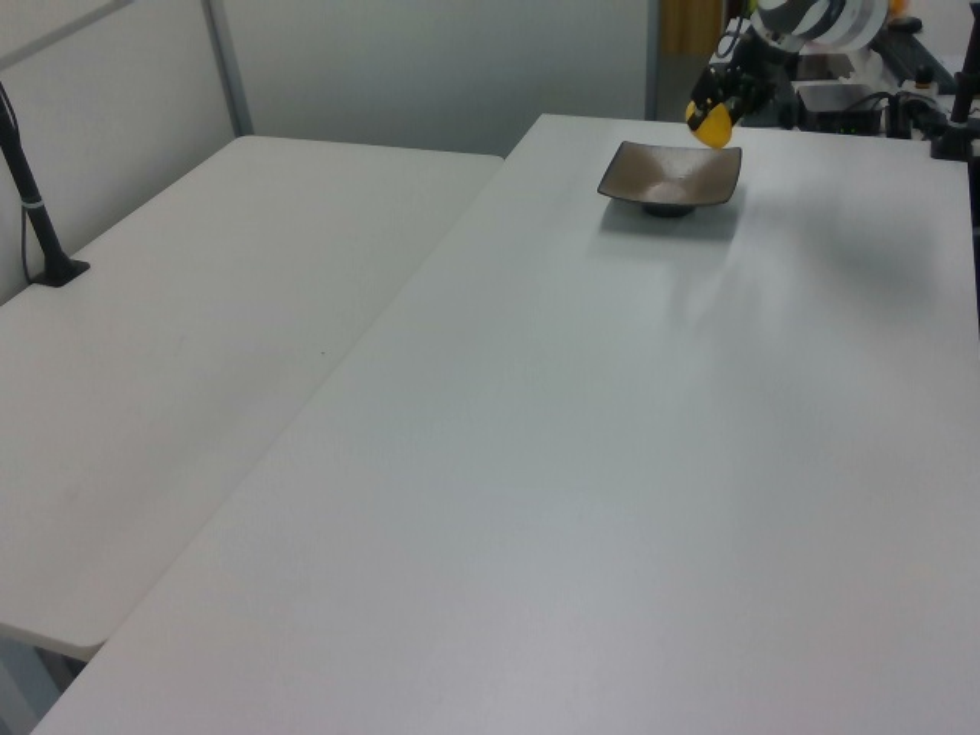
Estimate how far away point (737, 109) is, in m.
1.476
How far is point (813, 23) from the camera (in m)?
1.192
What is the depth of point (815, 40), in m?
1.232
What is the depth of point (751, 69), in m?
1.370
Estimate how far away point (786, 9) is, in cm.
117.6
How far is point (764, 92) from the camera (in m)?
1.454
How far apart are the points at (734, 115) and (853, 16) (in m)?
0.299
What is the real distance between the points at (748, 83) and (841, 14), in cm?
23.3
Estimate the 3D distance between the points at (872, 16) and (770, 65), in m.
0.177
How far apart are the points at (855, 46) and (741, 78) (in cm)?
19.3
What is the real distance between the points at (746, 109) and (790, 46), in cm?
14.3
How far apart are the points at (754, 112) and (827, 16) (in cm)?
29.2
